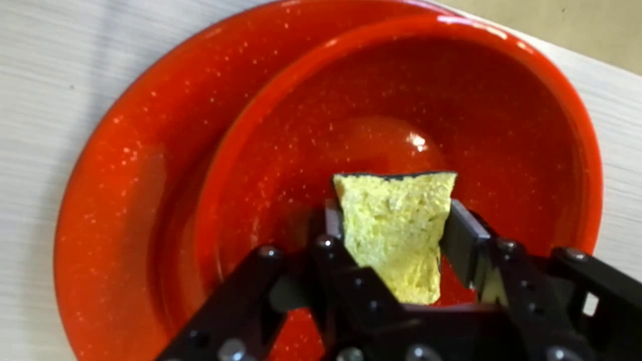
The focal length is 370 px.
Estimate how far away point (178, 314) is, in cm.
18.3
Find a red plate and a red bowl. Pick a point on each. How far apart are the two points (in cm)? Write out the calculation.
Red plate: at (130, 292), depth ≈ 17.1 cm
Red bowl: at (424, 93), depth ≈ 17.0 cm
Gap in the image plane ≈ 16.4 cm
Depth gap = 17.1 − 17.0 = 0.1 cm
Distance = √(gap in the image plane² + depth gap²) = √(16.4² + 0.1²) = 16.4 cm
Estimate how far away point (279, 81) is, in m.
0.132
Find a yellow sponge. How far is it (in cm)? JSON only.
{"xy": [395, 207], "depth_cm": 15.2}
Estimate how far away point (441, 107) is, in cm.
17.5
